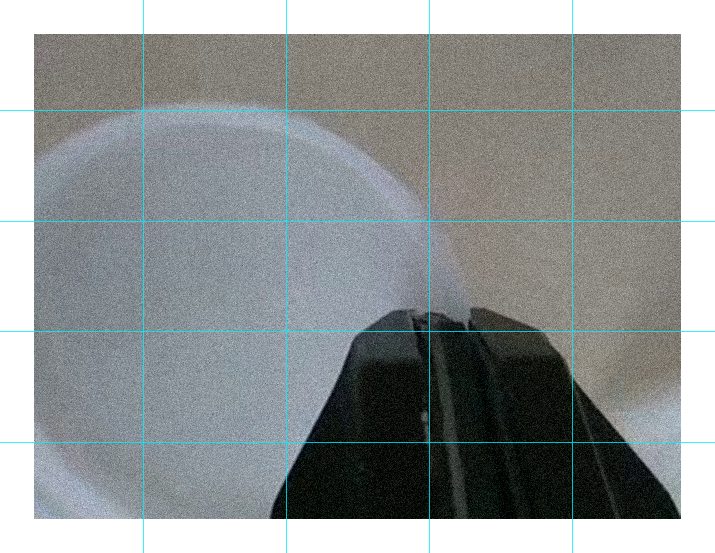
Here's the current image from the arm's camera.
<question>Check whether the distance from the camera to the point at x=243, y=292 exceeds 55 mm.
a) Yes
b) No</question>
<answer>a</answer>
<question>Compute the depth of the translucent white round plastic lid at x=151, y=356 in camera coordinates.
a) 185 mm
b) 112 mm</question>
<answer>b</answer>
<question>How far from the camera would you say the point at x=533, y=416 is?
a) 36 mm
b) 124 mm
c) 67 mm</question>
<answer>c</answer>
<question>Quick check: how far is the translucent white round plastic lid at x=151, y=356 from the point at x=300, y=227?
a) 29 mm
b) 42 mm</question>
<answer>a</answer>
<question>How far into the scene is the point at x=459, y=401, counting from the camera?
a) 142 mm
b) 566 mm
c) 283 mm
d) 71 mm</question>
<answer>d</answer>
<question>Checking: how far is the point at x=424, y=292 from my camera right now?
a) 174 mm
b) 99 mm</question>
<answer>b</answer>
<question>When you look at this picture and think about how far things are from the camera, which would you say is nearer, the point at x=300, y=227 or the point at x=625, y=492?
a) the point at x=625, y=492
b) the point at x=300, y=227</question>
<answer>a</answer>
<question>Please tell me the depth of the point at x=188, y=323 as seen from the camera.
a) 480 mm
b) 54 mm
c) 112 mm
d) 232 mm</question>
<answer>c</answer>
